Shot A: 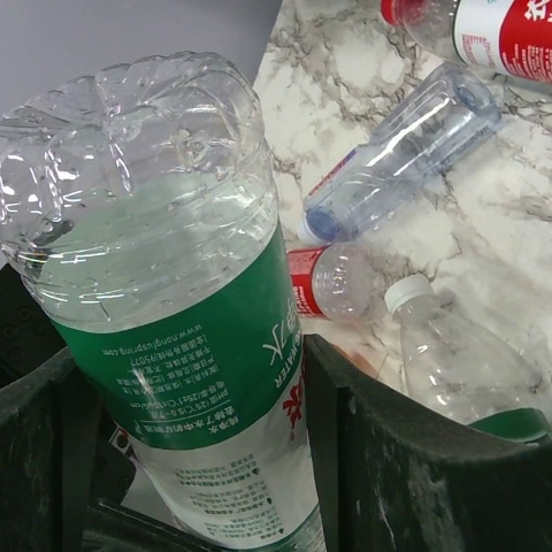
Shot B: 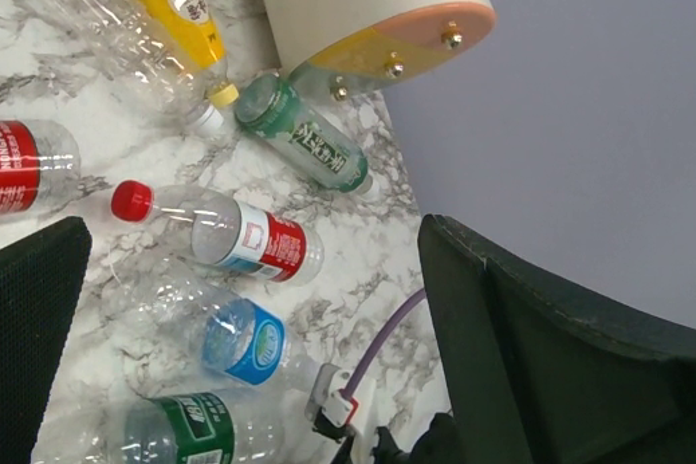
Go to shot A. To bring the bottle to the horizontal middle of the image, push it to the left.
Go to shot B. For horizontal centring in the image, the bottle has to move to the right.
